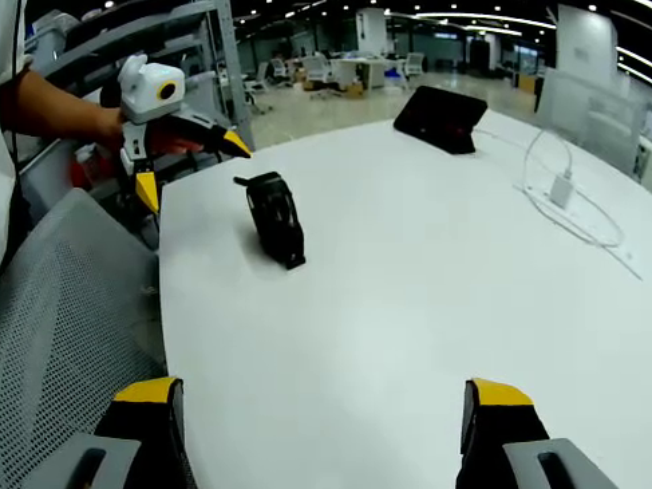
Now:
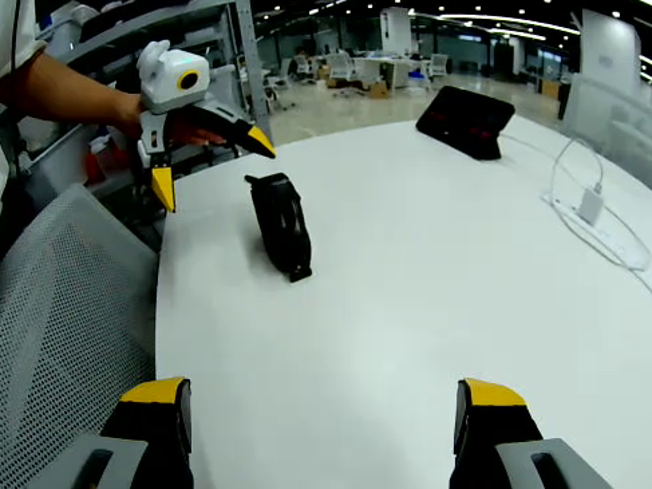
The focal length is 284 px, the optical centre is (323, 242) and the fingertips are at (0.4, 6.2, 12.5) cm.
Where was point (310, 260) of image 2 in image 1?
[303, 250]
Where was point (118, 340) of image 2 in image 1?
[123, 337]
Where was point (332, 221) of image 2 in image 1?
[321, 218]
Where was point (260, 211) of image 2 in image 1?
[255, 206]
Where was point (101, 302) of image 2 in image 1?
[104, 300]
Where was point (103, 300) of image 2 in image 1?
[107, 299]
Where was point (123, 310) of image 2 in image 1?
[127, 307]
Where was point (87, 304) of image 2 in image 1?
[91, 302]
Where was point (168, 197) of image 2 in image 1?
[153, 201]
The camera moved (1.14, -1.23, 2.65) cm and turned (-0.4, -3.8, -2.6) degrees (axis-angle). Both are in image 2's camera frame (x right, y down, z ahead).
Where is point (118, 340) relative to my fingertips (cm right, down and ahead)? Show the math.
Same point in image 1: (123, 337)
Lens distortion: too large to triangulate
Depth by eye ≈ 22.2 cm
Right of the camera ≈ -20.9 cm
Down from the camera ≈ 10.0 cm
From the fingertips = (right, down, depth) - fingertips = (-20.9, 10.0, 22.2) - (0.4, 6.2, 12.5) = (-21.3, 3.8, 9.7) cm
Between the fingers? no
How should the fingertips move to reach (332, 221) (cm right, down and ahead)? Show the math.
Same point in image 1: (321, 218)
Lens distortion: small
Corrected for the turn = (321, 218) rotated by (0.4, 3.8, 2.6) degrees = (341, 216)
Disparity in x = 341 - 332 = 9 px, too small to triangulate
Depth by eye ≈ 35.6 cm
Right of the camera = (x - centre x) × depth / focal length = (332 - 323) × 35.6 / 284 = 1.1 cm
Down from the camera = (y - centre y) × depth / focal length = (221 - 242) × 35.6 / 284 = -2.6 cm
From the fingertips = (right, down, depth) - fingertips = (1.1, -2.6, 35.6) - (0.4, 6.2, 12.5) = (0.7, -8.8, 23.1) cm
Between the fingers? no
